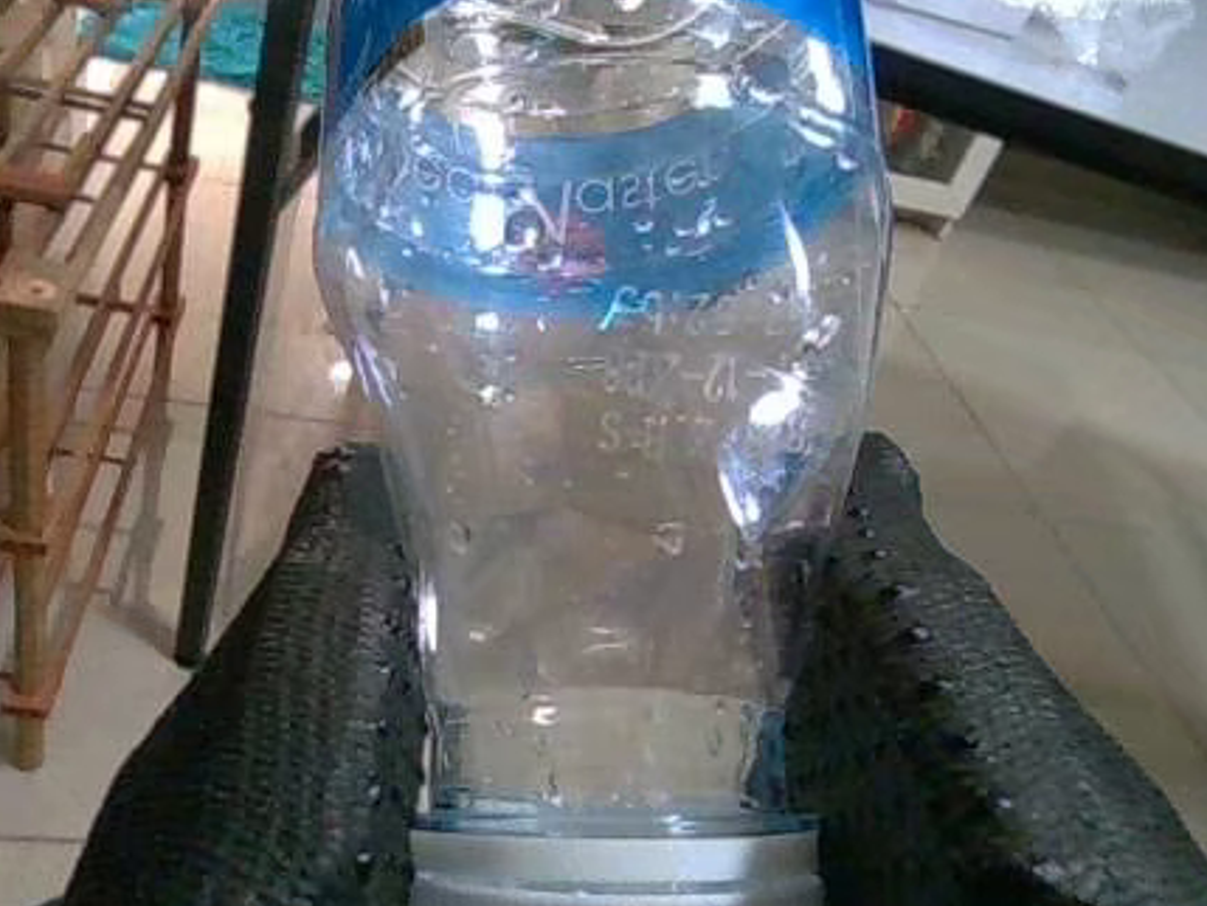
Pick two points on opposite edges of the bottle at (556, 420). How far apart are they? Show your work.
Actual size ~ 3.6 cm
Endpoints: (384, 420), (862, 420)
Size in the image = 862 - 384 = 478 px
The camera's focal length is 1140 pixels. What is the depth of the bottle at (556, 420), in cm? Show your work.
Depth = focal length * actual size / size in the image = 1140 * 3.6 / 478 = 8.6 cm
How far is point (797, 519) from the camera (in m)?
0.080
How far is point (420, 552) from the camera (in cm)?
8.3
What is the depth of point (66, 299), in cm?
63.9
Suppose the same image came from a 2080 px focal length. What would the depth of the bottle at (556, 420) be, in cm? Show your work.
Depth = focal length * actual size / size in the image = 2080 * 3.6 / 478 = 15.7 cm
